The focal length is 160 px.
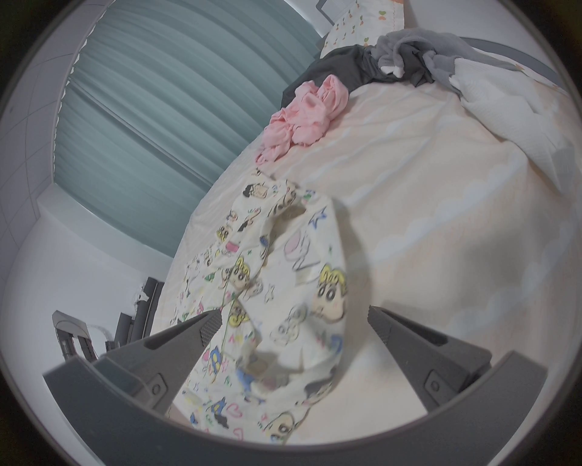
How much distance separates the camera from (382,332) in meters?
0.070

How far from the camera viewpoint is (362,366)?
82 mm

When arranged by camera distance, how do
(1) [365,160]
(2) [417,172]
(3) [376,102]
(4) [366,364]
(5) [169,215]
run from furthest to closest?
1. (5) [169,215]
2. (3) [376,102]
3. (1) [365,160]
4. (2) [417,172]
5. (4) [366,364]

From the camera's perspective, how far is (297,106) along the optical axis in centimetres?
30.5

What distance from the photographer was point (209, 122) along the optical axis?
1102 mm

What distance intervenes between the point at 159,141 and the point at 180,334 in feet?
5.966

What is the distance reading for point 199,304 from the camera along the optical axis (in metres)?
0.291

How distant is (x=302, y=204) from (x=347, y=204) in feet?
0.185

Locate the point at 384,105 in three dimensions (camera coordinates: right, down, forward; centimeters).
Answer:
(16.5, -22.3, 20.0)

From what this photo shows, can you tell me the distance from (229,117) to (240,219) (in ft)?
4.363

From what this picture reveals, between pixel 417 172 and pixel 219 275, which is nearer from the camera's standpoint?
pixel 417 172

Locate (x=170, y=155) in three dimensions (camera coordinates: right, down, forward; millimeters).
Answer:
(-1176, -758, 1206)

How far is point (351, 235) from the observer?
0.472ft

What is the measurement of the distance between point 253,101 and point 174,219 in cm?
159.4

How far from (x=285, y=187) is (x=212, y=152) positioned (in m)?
1.451

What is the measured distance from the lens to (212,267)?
0.313 metres

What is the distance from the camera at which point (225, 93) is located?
96.5 centimetres

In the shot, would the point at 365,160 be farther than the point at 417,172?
Yes

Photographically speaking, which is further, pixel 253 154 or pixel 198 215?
pixel 198 215

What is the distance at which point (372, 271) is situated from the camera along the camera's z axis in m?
0.114

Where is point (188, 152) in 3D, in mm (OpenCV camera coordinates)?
(-985, -767, 1237)

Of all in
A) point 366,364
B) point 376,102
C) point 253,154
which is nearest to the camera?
point 366,364

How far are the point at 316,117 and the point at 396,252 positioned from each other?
285 millimetres
